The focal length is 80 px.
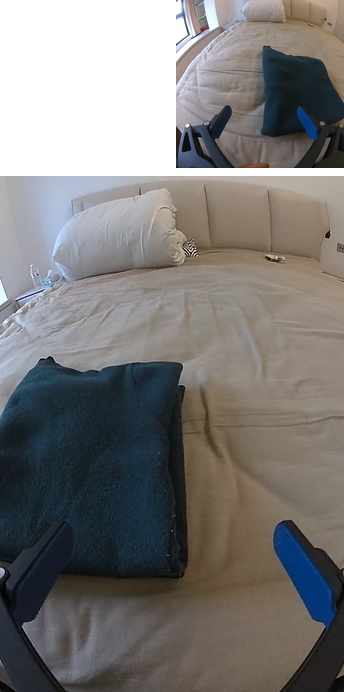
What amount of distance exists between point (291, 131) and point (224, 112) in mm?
115

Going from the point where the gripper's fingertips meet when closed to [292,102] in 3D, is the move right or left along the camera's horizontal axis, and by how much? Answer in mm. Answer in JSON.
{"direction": "right", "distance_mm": 59}

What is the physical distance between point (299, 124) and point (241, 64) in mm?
235

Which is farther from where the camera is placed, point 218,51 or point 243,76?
point 218,51

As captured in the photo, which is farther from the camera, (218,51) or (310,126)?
(218,51)

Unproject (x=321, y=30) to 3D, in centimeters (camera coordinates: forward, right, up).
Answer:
(78.7, 98.1, 88.0)

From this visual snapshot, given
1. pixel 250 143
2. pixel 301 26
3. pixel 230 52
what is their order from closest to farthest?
1. pixel 250 143
2. pixel 230 52
3. pixel 301 26

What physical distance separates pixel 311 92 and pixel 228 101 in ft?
0.647

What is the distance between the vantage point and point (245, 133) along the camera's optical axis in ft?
0.436

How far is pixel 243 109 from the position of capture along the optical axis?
16.1 centimetres

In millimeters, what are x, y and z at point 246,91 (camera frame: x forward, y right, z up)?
(186, -31, -18)

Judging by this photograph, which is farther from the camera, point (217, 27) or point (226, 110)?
point (217, 27)

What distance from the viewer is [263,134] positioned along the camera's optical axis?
0.125 metres

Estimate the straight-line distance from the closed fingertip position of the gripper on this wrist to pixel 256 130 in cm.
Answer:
5.8

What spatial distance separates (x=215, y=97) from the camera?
0.179 m

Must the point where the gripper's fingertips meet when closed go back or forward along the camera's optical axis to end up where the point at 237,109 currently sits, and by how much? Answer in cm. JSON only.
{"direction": "forward", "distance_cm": 3.1}

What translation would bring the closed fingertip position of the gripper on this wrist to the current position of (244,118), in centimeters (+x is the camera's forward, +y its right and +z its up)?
(2.0, -4.0, -3.6)

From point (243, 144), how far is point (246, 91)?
118 millimetres

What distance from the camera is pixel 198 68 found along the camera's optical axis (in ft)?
0.876

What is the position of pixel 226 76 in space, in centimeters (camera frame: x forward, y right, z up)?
(22.2, -9.9, 2.3)

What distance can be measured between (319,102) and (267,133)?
0.135 m

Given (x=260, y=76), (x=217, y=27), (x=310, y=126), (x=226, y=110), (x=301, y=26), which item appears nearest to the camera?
(x=310, y=126)

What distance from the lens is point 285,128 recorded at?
4.81 inches

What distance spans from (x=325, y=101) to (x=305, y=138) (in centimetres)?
10.2

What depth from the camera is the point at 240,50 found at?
314 mm

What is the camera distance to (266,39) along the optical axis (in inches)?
15.08

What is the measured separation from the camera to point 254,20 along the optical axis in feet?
2.862
